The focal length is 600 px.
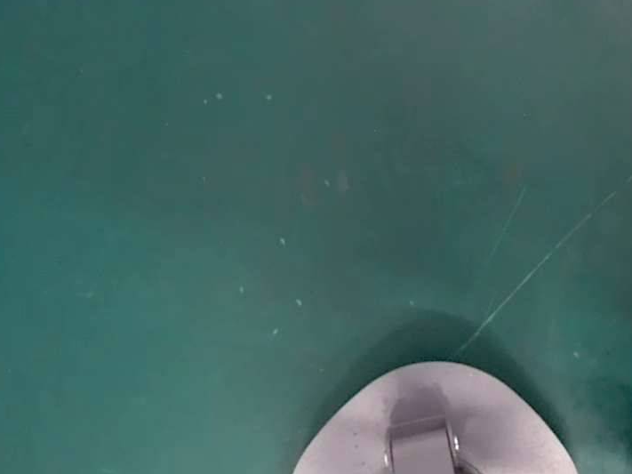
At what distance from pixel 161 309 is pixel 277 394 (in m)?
0.044

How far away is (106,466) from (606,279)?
0.541 ft

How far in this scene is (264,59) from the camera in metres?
0.197

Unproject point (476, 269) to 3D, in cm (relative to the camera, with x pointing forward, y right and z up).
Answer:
(17.9, 5.0, -0.9)

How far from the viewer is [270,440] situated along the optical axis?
7.49 inches

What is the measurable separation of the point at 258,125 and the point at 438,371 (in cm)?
9.0

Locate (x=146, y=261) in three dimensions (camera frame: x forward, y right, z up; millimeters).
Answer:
(201, -50, -8)

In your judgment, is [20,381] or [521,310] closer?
[521,310]

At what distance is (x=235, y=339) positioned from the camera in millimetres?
194

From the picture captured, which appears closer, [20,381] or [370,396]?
[370,396]

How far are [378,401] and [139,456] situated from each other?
0.079 meters

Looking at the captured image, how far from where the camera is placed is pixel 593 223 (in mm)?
172

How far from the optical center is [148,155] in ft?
0.665

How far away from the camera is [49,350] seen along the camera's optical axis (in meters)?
0.206

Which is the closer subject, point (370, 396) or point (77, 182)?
point (370, 396)

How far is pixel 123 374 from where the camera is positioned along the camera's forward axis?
201mm

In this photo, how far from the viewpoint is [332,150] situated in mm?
191

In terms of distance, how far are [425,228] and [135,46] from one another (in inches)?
4.07

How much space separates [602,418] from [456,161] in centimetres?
8.8

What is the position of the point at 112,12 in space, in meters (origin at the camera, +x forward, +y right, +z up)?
(0.207, -0.059, 0.064)

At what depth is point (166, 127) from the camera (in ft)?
0.662
